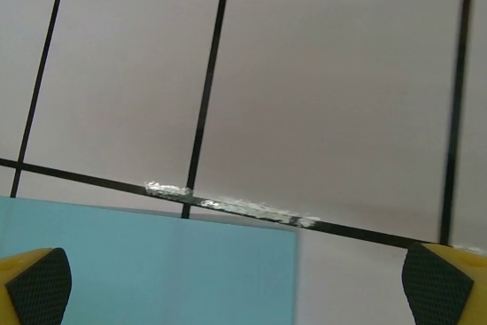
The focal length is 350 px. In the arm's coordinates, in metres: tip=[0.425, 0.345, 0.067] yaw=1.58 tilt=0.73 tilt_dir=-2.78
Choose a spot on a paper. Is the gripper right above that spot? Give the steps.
Paper: pixel (160, 280)
Going straight down, the gripper lands at: (273, 246)
Offset right in the picture ≈ -0.050 m
Offset up in the picture ≈ -0.015 m
Picture right, in the arm's axes = (cos(yaw), sin(yaw)) = (cos(1.58), sin(1.58)) = (-0.009, 1.000)
Picture up, in the arm's axes = (-sin(yaw), cos(yaw)) = (-1.000, -0.009)
Move = offset right * picture right + offset up * picture up = -0.050 * (-0.009, 1.000) + (-0.015) * (-1.000, -0.009) = (0.015, -0.050) m
New position = tip + move = (0.425, 0.345) + (0.015, -0.050) = (0.440, 0.295) m
Distance to move = sqrt(0.015^2 + (-0.050)^2) = 0.052 m
Lined up (within 0.02 m)? 0.052 >= 0.02, so no
